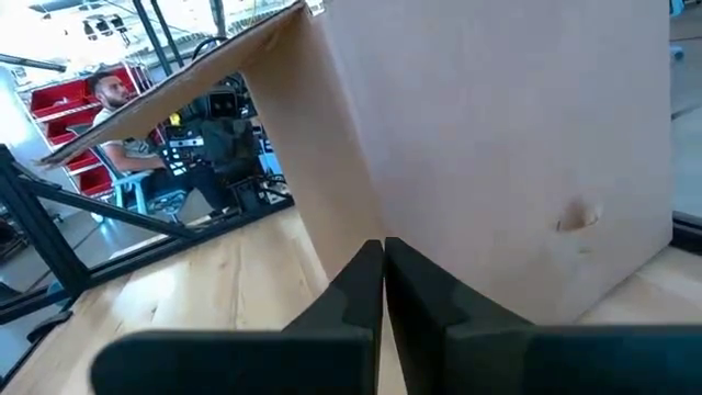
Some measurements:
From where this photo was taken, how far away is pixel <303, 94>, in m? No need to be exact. The depth is 0.19 meters.
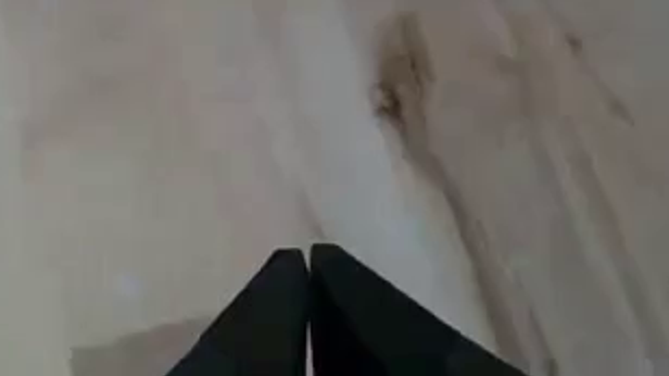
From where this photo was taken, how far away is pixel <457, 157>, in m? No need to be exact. The depth is 0.17 meters.
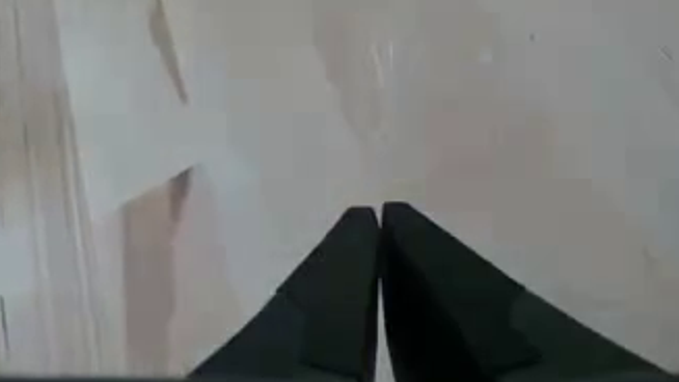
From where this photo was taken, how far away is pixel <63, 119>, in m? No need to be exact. The depth is 0.22 meters.
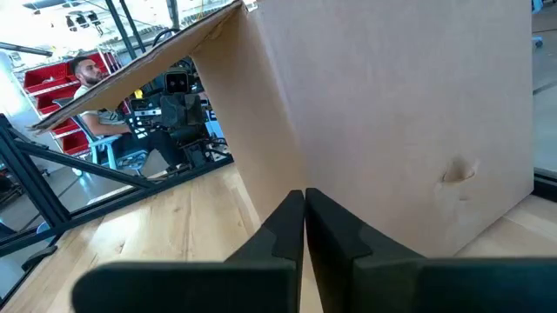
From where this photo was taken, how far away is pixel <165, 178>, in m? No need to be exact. The depth is 0.75 meters.
